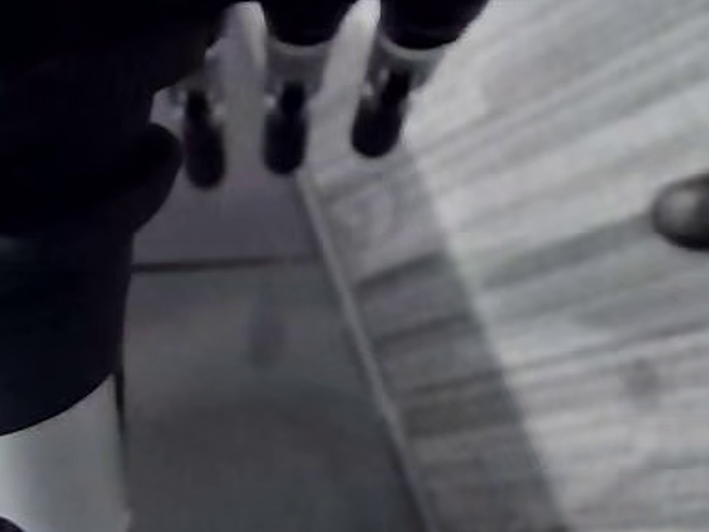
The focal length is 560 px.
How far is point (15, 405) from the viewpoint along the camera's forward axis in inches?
2.40

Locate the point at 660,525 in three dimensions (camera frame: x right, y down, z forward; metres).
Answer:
(0.270, 0.233, 0.585)

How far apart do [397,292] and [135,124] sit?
2.046 feet

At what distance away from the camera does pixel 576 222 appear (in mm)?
574

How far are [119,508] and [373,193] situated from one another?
0.599 metres

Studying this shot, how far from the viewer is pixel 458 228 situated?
0.627 metres

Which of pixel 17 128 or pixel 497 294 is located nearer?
pixel 17 128

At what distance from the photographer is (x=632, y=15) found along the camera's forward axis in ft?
1.717

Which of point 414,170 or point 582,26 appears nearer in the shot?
point 582,26

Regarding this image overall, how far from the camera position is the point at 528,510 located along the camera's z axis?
2.099ft

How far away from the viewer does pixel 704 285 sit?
53.8cm

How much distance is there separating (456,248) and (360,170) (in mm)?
142

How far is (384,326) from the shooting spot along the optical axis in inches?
27.07

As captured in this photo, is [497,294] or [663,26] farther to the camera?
[497,294]

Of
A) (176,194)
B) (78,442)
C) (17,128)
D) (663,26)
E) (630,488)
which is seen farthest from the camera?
(630,488)

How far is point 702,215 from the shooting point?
1.680 ft

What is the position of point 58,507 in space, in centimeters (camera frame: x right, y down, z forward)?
(-4.0, 3.3, 7.2)

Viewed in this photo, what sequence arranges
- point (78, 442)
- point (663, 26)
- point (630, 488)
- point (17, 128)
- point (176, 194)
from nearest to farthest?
point (17, 128), point (78, 442), point (176, 194), point (663, 26), point (630, 488)

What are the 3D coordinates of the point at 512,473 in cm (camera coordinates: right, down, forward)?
(15.8, 21.4, 64.3)

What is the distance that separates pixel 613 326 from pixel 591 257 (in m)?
0.065

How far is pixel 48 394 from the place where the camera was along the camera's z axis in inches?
2.50

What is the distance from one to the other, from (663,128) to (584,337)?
0.655 ft

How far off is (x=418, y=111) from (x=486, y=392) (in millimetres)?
309
